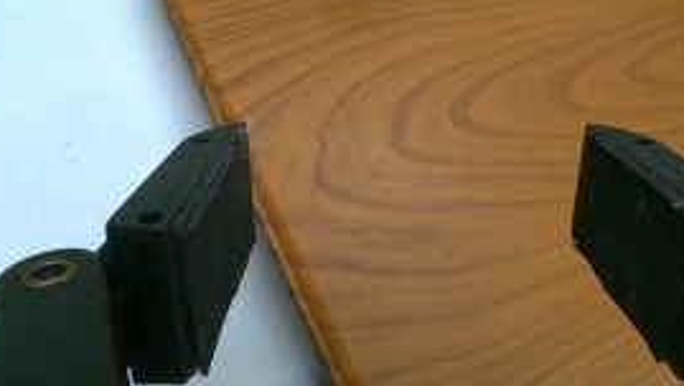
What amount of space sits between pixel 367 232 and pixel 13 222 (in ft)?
0.299

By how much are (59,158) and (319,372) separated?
0.092 meters

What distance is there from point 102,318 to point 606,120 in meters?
0.197

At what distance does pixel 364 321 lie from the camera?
145 mm

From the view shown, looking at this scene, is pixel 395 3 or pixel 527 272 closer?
pixel 527 272

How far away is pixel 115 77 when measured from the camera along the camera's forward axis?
0.178 metres

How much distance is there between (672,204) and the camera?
74mm

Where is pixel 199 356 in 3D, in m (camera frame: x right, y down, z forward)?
(-0.020, 0.023, 0.079)

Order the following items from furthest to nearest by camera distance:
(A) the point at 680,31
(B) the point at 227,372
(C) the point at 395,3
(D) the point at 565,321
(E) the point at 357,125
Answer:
(A) the point at 680,31 > (C) the point at 395,3 > (E) the point at 357,125 > (D) the point at 565,321 > (B) the point at 227,372

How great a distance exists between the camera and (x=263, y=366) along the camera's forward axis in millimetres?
136

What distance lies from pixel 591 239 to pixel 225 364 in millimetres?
88

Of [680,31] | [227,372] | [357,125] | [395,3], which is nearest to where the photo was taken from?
[227,372]

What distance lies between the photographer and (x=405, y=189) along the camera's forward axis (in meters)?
0.171

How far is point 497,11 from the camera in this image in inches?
9.17

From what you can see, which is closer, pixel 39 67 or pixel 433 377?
pixel 433 377

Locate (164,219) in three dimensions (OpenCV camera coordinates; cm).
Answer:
(-2.3, 0.3, 7.4)

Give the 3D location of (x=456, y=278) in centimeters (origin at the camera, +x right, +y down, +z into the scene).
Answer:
(3.3, 2.4, 15.7)

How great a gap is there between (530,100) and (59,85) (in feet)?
0.526

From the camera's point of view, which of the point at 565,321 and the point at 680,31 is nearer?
the point at 565,321

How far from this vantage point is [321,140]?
176mm

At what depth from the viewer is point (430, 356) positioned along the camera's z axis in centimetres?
14.3

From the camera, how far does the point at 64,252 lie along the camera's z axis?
7.7 centimetres

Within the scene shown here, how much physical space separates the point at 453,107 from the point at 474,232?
0.051 meters
